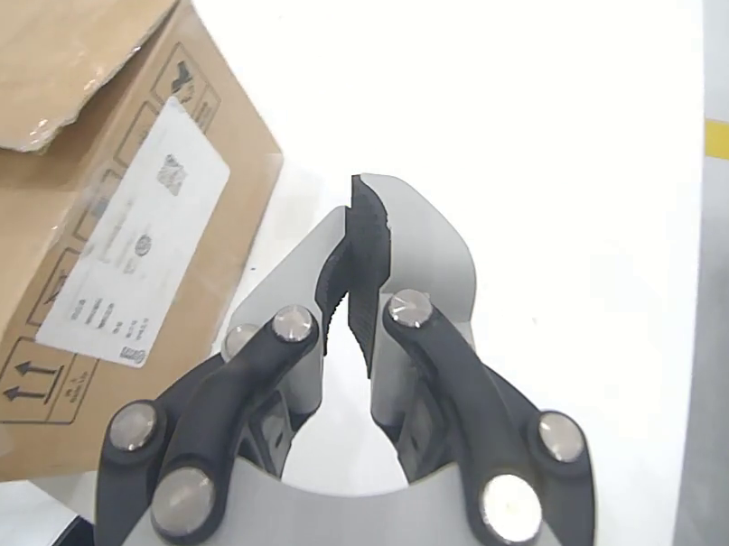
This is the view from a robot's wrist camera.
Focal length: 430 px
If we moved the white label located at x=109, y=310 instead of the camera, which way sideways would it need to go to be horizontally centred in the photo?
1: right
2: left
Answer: 1: right
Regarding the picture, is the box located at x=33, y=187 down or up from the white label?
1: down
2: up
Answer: 2: up
